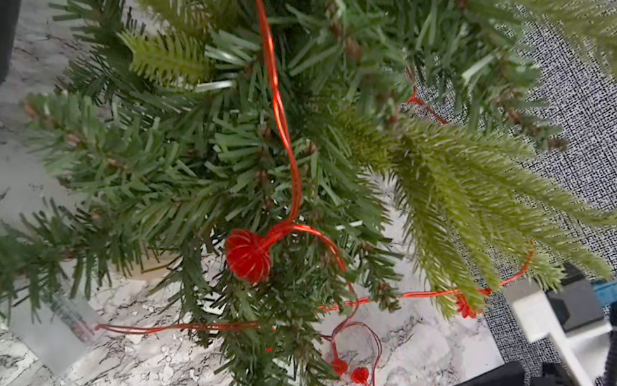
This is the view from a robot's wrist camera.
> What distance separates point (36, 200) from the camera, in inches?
12.3 in
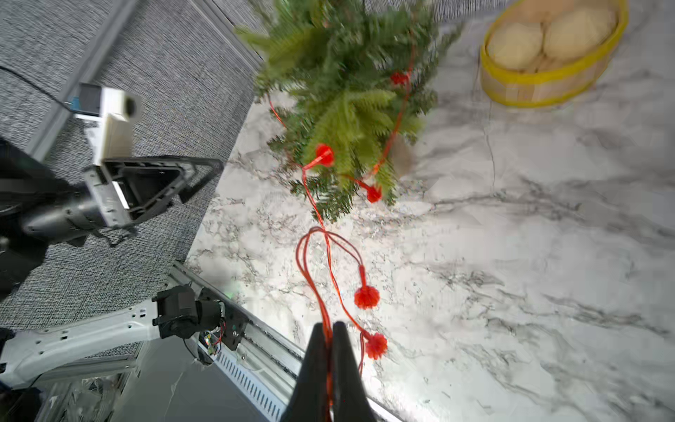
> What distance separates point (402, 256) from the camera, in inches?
16.4 in
